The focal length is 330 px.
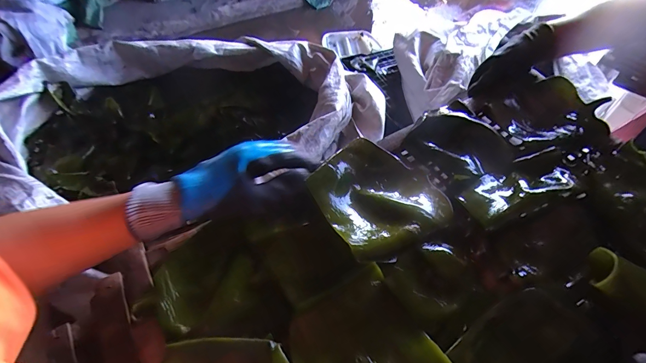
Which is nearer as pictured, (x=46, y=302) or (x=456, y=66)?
(x=46, y=302)

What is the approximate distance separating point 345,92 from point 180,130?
654 mm

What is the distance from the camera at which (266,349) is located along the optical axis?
375 mm

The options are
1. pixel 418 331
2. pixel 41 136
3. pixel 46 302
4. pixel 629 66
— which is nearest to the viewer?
pixel 418 331

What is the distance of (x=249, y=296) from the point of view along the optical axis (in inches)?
15.89

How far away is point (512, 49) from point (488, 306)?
45.8 centimetres

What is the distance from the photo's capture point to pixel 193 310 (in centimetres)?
40.3

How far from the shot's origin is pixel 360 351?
0.373m

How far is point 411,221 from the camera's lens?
17.42 inches

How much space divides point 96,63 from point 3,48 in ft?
2.682

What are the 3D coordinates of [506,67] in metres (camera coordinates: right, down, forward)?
(0.340, -0.212, 0.611)

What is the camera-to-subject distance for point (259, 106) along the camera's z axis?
1493mm

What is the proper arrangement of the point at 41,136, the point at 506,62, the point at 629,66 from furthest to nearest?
the point at 629,66
the point at 41,136
the point at 506,62

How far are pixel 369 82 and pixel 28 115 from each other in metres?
1.103

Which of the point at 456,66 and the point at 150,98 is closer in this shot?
the point at 150,98

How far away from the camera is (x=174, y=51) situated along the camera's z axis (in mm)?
1270

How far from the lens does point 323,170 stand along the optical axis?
493 millimetres

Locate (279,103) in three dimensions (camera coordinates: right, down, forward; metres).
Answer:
(-0.200, -0.361, 1.512)

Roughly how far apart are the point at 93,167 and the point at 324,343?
3.597 ft

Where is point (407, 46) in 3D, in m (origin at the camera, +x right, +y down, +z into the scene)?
(0.495, -0.790, 1.929)

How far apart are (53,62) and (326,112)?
0.911 meters

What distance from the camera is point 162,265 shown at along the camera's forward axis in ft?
1.458

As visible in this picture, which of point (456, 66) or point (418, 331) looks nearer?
point (418, 331)
